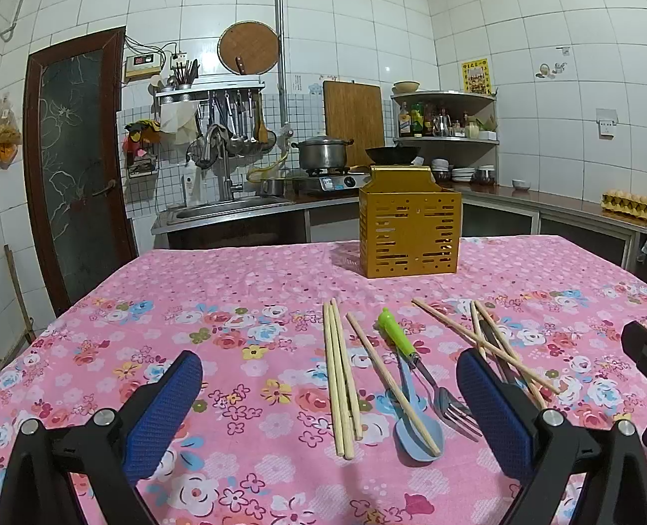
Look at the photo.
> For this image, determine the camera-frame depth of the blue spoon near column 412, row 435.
18.6 cm
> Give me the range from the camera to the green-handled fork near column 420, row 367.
26.1 cm
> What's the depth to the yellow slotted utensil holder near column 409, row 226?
44.7 cm
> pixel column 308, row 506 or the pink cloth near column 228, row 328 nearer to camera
pixel column 308, row 506
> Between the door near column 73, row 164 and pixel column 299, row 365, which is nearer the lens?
pixel column 299, row 365
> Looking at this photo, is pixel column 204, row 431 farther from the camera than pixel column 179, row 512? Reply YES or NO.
YES
